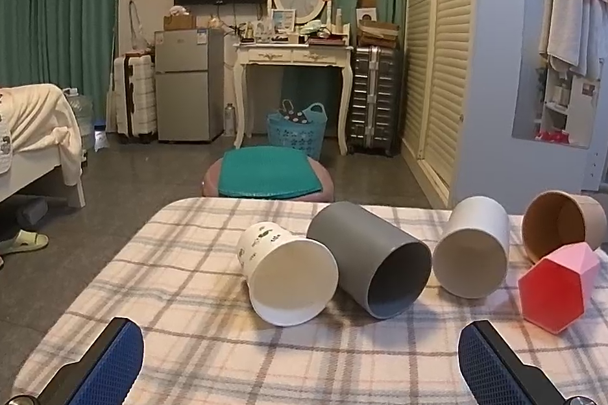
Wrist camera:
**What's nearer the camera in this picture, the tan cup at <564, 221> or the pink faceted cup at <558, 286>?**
the pink faceted cup

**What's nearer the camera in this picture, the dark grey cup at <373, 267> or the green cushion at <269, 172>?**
the dark grey cup

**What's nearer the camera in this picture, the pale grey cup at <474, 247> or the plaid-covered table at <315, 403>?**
the plaid-covered table

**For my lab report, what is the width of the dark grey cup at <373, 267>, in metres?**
0.066 metres

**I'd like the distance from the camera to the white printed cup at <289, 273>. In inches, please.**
11.5 inches

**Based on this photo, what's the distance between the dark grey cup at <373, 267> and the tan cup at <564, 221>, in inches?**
11.2 inches

